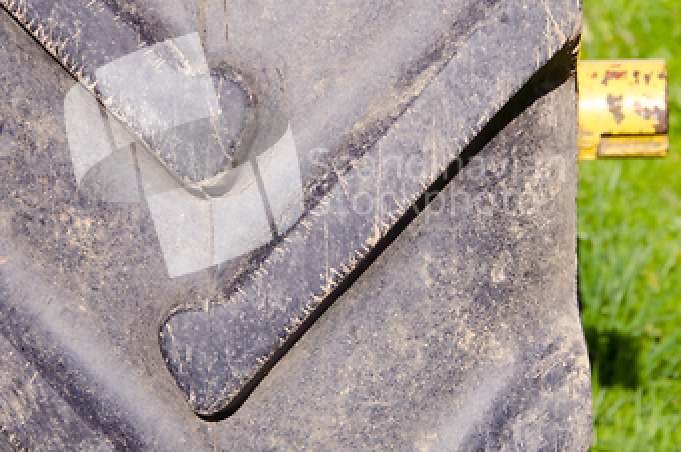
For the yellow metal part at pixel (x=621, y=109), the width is 0.07 metres.
